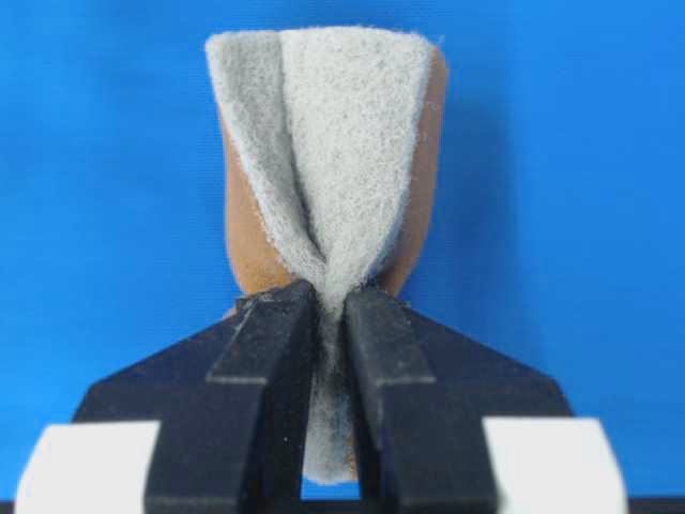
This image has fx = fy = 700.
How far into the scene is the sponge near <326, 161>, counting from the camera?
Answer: 0.16 meters.
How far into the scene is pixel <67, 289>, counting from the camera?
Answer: Close to 0.19 meters.
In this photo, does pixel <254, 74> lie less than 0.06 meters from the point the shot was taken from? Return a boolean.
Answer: False
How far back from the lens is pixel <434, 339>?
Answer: About 0.10 meters.
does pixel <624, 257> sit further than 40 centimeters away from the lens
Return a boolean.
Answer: False
